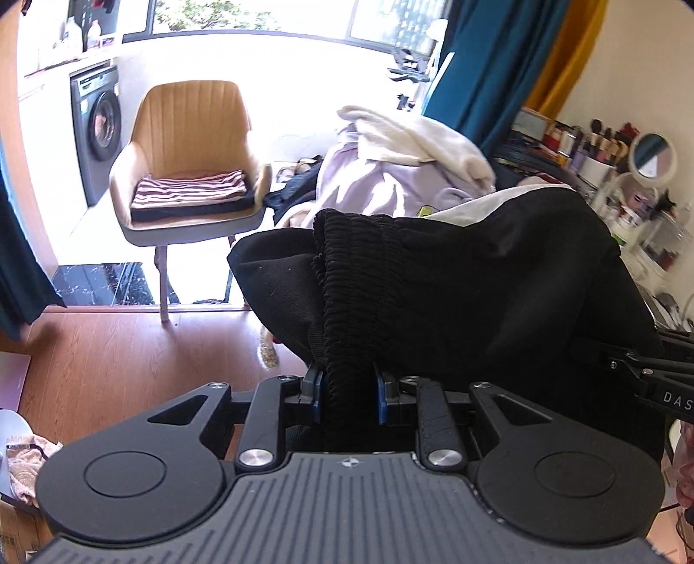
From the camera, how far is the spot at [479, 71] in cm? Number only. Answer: 71.4
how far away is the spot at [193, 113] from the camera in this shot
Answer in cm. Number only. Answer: 100.6
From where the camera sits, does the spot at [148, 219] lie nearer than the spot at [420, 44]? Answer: yes
